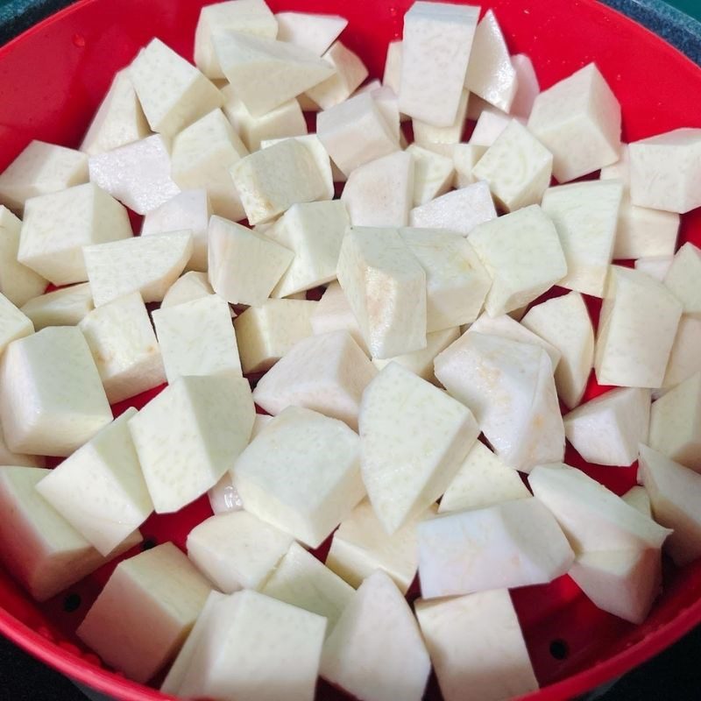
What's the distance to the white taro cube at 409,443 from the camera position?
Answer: 269 mm.
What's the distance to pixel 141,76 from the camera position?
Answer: 333 mm.
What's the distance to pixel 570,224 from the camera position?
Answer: 307 mm.
